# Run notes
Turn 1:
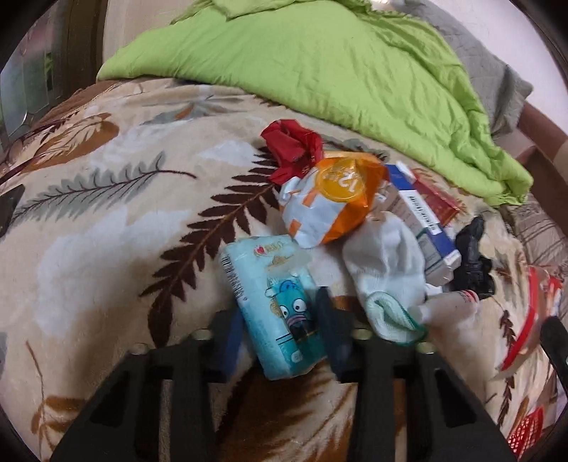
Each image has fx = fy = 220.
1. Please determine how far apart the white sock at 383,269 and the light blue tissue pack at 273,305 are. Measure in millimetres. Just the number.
84
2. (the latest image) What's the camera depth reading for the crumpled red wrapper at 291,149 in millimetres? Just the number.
200
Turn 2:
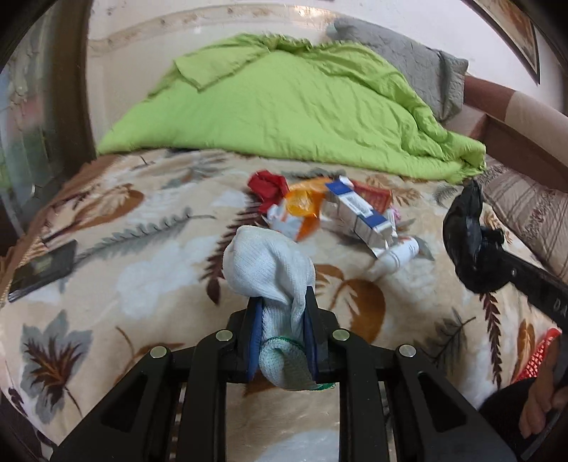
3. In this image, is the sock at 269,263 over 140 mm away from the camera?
No
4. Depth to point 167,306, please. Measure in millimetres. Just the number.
181
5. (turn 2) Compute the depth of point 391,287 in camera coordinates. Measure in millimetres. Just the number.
232
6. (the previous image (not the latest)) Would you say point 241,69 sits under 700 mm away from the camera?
Yes
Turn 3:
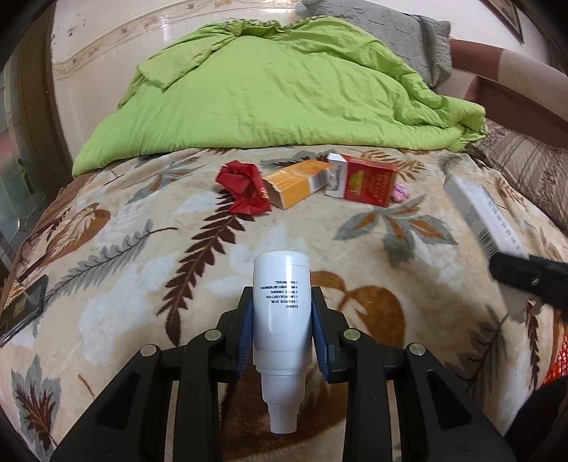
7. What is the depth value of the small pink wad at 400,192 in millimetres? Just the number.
267
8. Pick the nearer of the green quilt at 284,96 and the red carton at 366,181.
red carton
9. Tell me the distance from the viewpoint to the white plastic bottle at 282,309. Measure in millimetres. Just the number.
95
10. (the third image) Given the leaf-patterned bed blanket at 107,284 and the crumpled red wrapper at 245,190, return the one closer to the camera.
leaf-patterned bed blanket
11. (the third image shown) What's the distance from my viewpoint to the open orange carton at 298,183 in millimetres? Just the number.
268
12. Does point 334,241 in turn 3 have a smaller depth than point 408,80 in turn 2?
Yes
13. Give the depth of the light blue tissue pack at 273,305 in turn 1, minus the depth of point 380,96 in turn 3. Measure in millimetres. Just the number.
-400
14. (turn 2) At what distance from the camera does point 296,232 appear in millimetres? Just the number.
261
